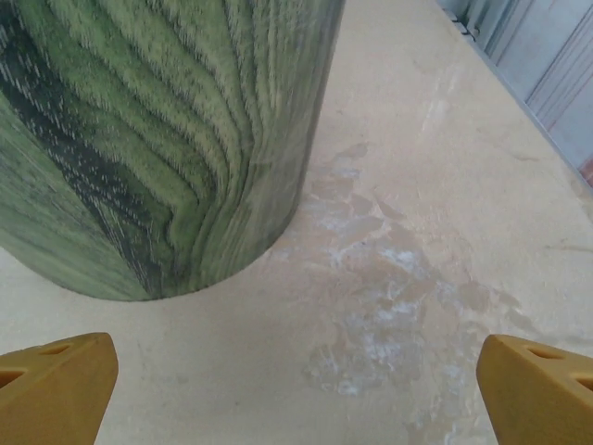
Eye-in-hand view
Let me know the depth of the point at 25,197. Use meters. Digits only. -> 0.12
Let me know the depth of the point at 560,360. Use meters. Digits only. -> 0.08
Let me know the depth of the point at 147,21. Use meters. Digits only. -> 0.08
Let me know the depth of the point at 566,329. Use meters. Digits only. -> 0.20
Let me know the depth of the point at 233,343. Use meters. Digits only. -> 0.18
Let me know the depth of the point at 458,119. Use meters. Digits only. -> 0.30
